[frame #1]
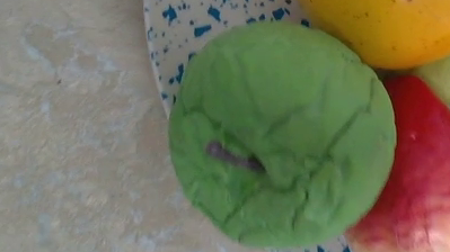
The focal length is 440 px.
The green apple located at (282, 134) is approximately 64 millimetres in width.
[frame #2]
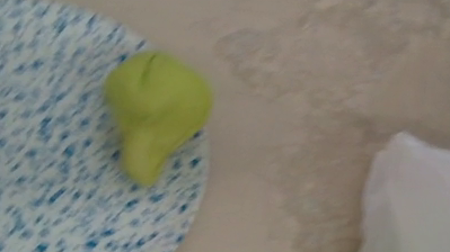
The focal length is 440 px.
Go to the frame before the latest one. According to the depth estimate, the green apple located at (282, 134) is 109 millimetres from the camera.
